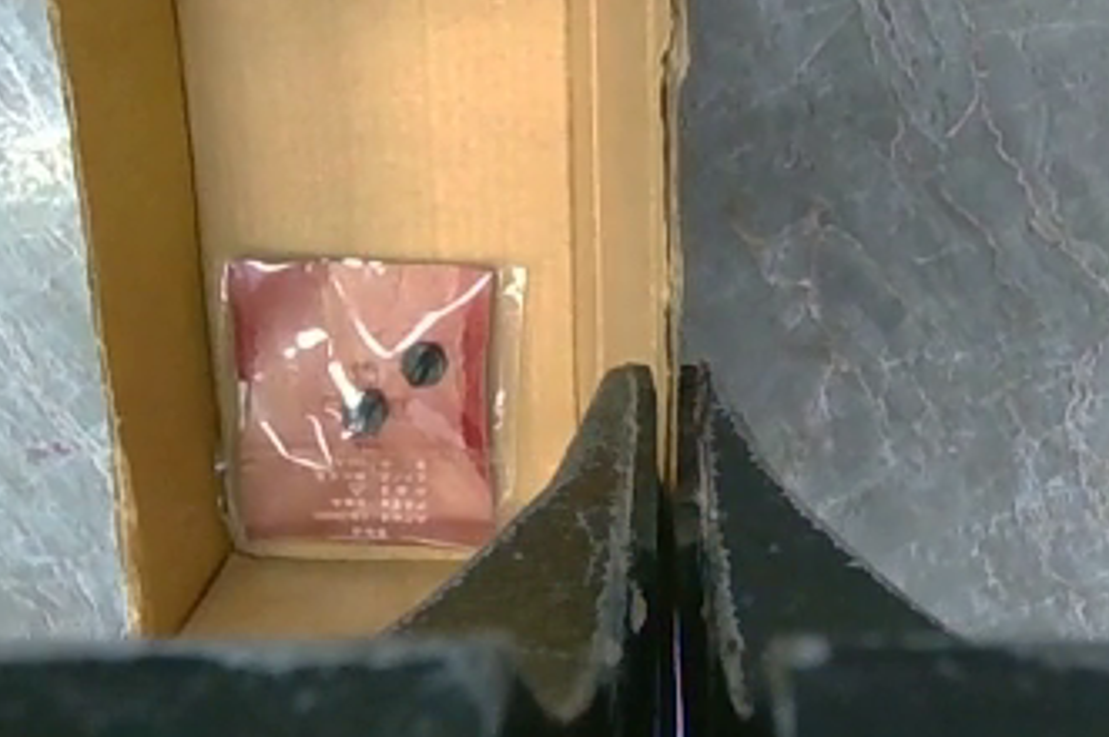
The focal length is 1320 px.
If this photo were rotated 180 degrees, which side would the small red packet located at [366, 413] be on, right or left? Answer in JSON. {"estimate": "right"}
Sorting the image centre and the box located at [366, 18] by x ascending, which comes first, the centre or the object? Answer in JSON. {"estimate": "the object"}
